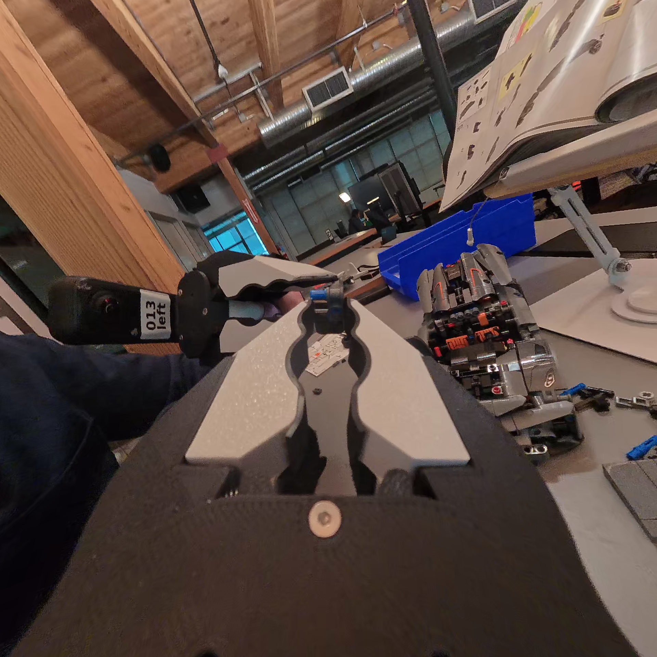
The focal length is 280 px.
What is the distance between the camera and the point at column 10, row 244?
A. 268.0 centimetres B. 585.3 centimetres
A
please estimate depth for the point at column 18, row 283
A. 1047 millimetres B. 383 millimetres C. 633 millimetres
C
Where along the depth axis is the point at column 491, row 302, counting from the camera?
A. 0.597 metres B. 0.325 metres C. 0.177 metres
B
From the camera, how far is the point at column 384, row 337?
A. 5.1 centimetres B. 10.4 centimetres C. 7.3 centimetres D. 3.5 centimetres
B
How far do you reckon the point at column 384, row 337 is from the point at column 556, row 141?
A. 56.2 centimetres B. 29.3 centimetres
B
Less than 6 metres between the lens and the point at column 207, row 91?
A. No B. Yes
B
